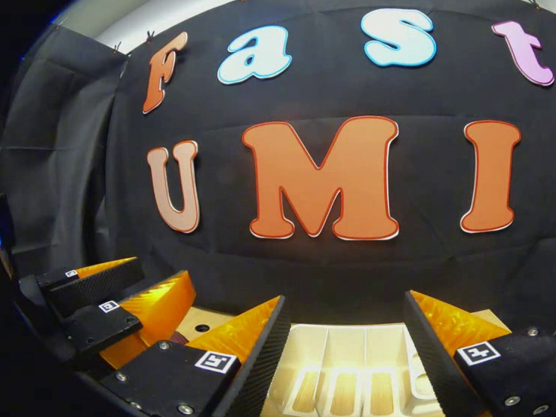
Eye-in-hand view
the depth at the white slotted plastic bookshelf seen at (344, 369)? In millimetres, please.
461 millimetres
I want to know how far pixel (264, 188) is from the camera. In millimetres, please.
576 millimetres
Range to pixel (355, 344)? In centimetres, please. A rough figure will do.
45 centimetres
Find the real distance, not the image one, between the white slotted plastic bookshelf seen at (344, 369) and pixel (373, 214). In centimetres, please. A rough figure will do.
45 centimetres
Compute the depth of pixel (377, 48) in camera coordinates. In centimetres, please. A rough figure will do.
43 centimetres
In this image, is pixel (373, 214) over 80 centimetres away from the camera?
Nope
